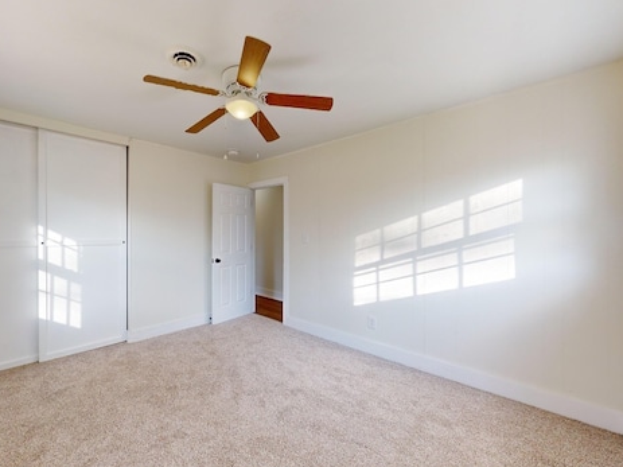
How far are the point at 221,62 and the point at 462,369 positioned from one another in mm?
2988

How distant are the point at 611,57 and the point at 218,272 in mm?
3984

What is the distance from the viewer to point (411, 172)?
9.98 ft

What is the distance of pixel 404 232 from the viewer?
10.1ft

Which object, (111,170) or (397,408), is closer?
(397,408)

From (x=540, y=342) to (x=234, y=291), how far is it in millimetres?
3304

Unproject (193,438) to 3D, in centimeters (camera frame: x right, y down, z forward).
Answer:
(-74, 125, 178)

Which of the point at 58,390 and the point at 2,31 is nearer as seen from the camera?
the point at 2,31

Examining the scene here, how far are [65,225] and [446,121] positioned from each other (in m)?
3.74

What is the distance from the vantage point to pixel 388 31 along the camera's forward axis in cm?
169

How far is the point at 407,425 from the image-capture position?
211 centimetres

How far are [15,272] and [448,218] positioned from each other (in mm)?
3942

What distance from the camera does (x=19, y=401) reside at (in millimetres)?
1947

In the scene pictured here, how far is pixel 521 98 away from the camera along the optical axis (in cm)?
251

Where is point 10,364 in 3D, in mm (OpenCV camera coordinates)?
(-2763, 1198, 2408)

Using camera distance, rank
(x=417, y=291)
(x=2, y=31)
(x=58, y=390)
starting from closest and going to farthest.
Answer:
(x=2, y=31) < (x=58, y=390) < (x=417, y=291)

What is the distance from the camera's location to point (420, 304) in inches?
118

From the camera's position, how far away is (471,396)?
2.56 m

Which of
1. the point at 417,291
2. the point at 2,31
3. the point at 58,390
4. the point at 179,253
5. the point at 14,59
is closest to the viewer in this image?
the point at 2,31

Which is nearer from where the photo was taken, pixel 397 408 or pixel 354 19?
pixel 354 19

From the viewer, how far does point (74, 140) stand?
2.79 metres

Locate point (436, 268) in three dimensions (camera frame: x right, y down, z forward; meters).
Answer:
(1.07, 0.31, 2.91)

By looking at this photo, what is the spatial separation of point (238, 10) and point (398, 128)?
205 cm
